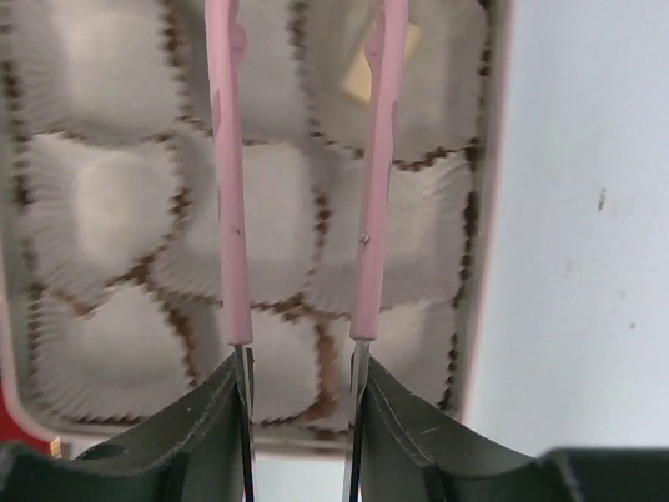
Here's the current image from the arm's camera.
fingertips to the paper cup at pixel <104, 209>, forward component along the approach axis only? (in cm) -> 9.3 centimeters.
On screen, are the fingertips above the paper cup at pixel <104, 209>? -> No.
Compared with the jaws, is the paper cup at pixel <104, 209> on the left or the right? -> Left.
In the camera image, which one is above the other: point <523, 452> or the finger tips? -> The finger tips.
